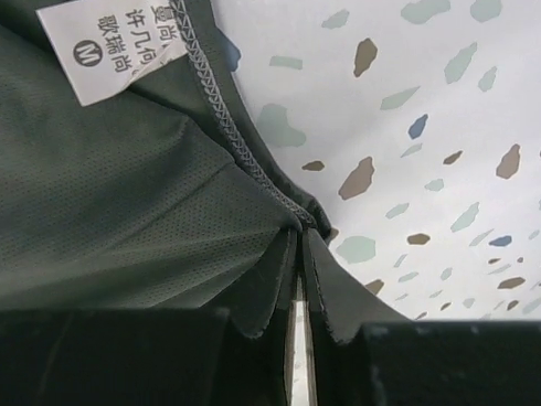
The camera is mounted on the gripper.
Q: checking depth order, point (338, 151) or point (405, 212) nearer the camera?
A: Point (338, 151) sits closer.
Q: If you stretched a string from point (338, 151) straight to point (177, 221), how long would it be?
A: 6.4 centimeters or so.
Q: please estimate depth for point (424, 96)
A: Roughly 15.3 centimeters from the viewpoint.
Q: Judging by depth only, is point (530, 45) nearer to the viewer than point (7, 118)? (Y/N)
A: N.
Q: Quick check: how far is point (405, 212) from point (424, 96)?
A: 6.2 centimeters
